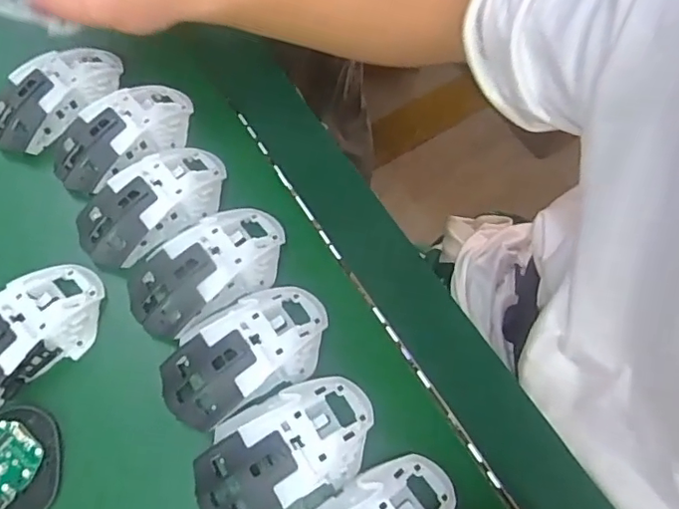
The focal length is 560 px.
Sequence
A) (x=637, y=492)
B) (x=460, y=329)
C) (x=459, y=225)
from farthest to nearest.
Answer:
1. (x=459, y=225)
2. (x=460, y=329)
3. (x=637, y=492)

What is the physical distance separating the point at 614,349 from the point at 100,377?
0.342 m

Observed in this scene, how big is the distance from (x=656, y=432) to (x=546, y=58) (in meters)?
0.232

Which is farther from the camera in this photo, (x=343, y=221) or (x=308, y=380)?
(x=343, y=221)

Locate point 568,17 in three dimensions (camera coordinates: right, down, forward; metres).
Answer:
(0.127, -0.131, 0.310)

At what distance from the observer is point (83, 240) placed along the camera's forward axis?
0.397m

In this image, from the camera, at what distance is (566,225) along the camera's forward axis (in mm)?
468

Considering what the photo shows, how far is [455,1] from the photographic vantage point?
0.404 metres

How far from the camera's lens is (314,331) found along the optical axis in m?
0.375

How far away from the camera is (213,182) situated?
0.423 metres

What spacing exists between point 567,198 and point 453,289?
124 mm

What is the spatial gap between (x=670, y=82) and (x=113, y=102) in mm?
366

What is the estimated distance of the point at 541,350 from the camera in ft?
1.334

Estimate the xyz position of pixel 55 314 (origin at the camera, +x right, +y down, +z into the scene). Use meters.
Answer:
(-0.188, 0.040, 0.365)

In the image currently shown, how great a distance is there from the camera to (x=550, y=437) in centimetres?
37.2

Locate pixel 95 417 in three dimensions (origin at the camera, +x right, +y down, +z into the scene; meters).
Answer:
(-0.161, 0.108, 0.366)

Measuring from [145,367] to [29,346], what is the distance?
0.240 feet

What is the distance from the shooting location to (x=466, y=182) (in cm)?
122.1

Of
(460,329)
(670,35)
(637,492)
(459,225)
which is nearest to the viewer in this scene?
(670,35)

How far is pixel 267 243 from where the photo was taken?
1.297ft

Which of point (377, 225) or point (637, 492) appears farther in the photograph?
point (377, 225)

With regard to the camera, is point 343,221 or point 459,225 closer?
point 343,221

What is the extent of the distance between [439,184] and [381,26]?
845mm
